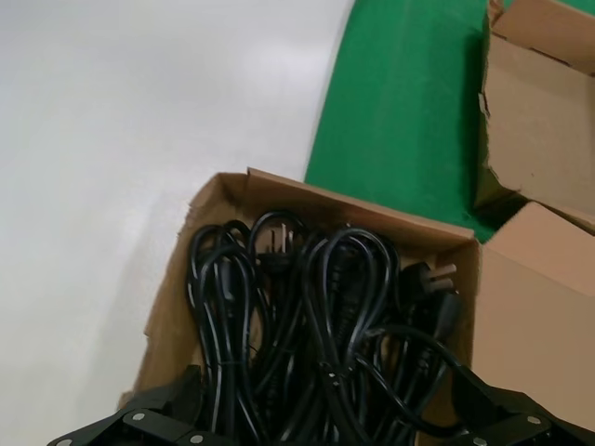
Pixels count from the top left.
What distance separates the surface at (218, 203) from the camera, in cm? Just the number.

28.4

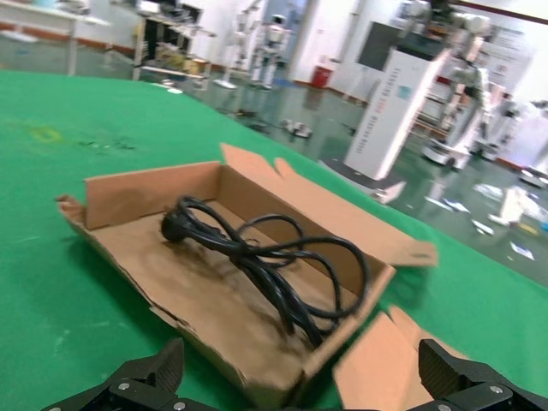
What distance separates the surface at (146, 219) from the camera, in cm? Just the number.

36.4

